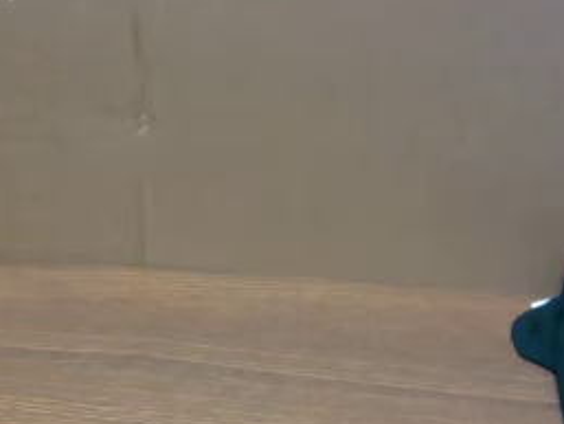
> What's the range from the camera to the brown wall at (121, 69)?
Maybe 57.4 cm.
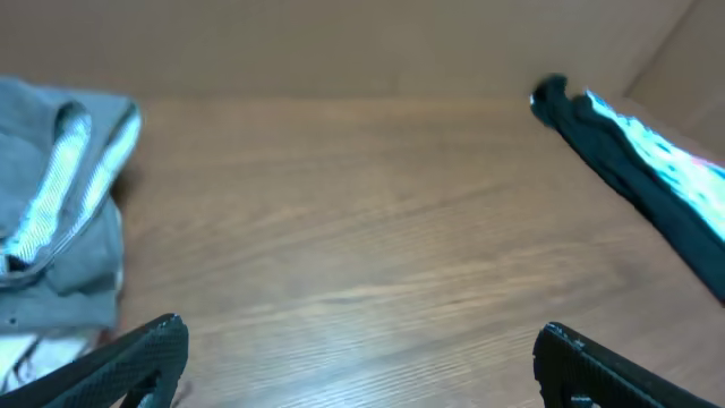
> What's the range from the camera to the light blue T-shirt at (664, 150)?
Maybe 67.3 cm.
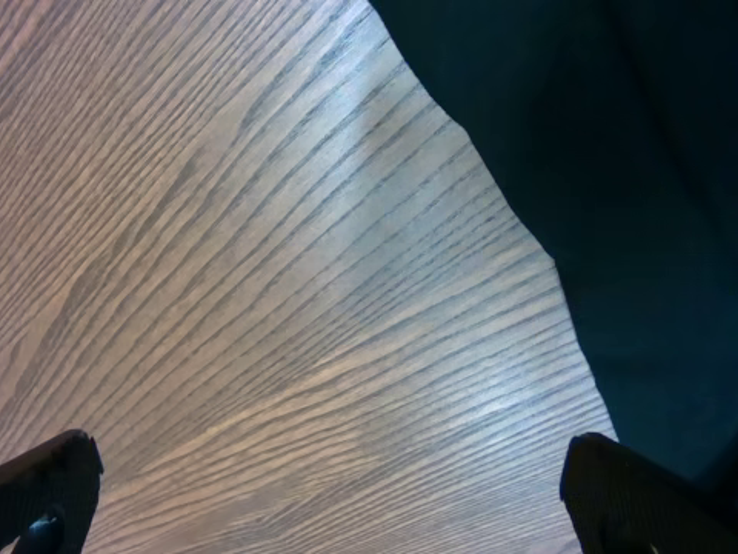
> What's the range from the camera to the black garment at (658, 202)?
Maybe 18.1 cm.
